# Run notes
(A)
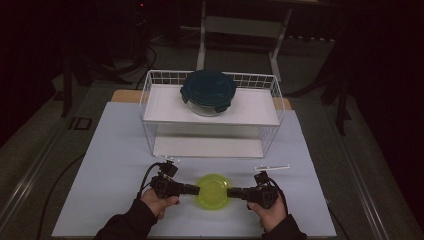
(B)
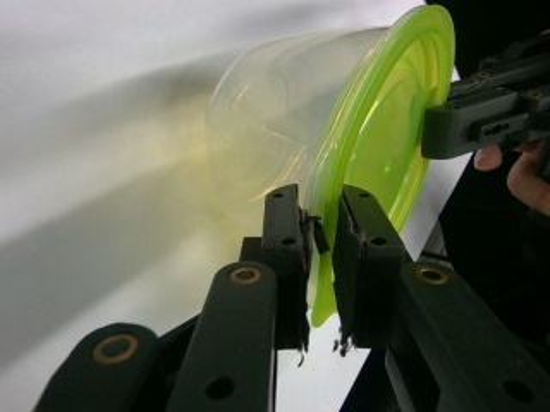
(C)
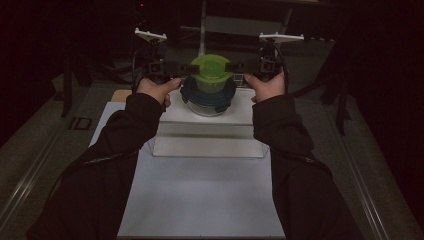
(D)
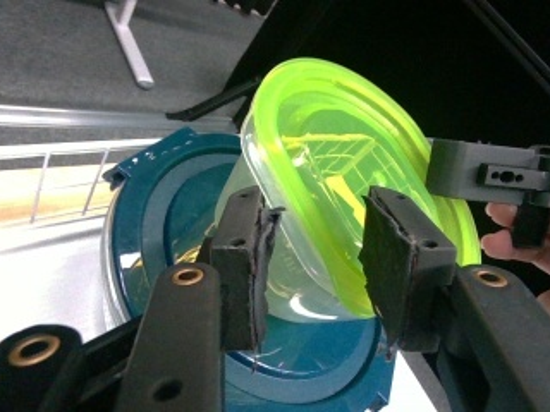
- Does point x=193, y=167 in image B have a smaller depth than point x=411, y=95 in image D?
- yes
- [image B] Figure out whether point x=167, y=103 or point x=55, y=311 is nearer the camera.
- point x=55, y=311
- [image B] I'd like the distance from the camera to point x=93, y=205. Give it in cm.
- approx. 13.2 centimetres
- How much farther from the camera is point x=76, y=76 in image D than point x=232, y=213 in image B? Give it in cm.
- 120.2 centimetres
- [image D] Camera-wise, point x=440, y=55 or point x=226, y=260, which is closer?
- point x=226, y=260
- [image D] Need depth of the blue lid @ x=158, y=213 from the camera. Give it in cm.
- approx. 15.3 centimetres
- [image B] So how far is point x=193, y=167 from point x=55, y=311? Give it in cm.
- approx. 7.6 centimetres
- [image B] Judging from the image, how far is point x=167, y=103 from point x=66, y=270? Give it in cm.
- approx. 8.1 centimetres
